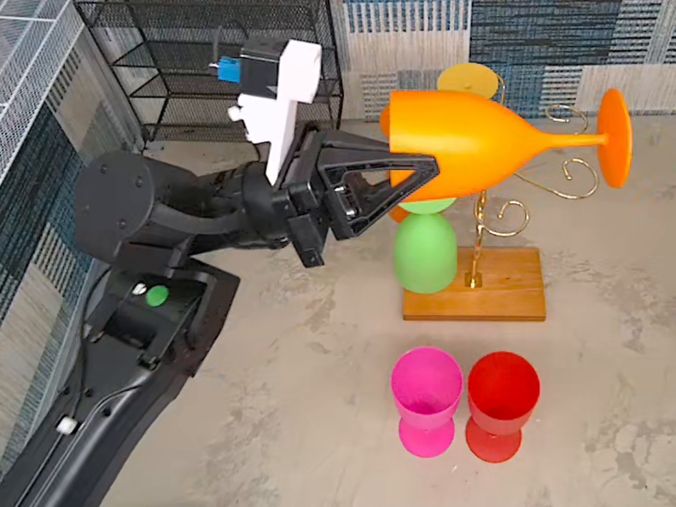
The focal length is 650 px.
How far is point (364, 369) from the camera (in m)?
0.931
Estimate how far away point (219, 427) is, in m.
0.876
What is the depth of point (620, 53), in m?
1.174
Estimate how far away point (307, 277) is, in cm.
102.6
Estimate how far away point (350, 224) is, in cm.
45.5
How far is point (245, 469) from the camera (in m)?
0.847
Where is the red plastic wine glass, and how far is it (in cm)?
(504, 387), 78.0 cm
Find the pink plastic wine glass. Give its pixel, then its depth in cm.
(427, 382), 81.6 cm
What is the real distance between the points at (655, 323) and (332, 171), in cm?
71.0
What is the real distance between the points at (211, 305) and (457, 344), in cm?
55.9
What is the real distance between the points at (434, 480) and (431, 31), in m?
0.712
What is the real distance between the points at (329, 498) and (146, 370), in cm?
47.4
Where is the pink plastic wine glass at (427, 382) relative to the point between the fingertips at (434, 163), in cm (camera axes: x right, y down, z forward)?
-0.4, 26.3, 36.6
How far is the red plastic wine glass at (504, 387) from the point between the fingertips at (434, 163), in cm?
42.7
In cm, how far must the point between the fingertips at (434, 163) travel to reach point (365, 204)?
6.0
